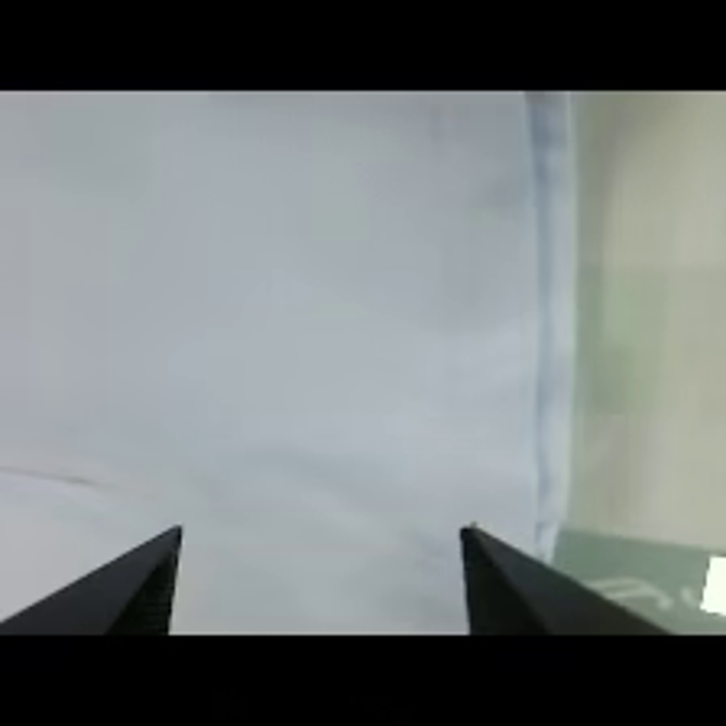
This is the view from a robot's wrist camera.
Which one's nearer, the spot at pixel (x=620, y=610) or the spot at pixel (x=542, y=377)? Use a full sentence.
Comparing how far the spot at pixel (x=620, y=610) and the spot at pixel (x=542, y=377) are from the camera, the nearer is the spot at pixel (x=620, y=610).
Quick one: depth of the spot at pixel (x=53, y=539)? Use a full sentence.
The picture puts the spot at pixel (x=53, y=539) at a depth of 32.8 centimetres.
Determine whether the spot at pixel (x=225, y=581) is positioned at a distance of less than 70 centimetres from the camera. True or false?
true
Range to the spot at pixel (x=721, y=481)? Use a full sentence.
Measured from the camera, the spot at pixel (x=721, y=481) is 20.3 centimetres away.
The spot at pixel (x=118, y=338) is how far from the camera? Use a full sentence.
The picture puts the spot at pixel (x=118, y=338) at a depth of 25.8 centimetres.
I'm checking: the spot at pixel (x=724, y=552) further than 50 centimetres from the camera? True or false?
false
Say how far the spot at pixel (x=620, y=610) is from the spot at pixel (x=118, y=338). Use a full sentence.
The spot at pixel (x=620, y=610) and the spot at pixel (x=118, y=338) sit about 18.2 centimetres from each other.
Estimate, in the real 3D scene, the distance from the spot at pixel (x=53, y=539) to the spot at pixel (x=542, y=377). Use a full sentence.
The actual distance between the spot at pixel (x=53, y=539) and the spot at pixel (x=542, y=377) is close to 22.6 centimetres.
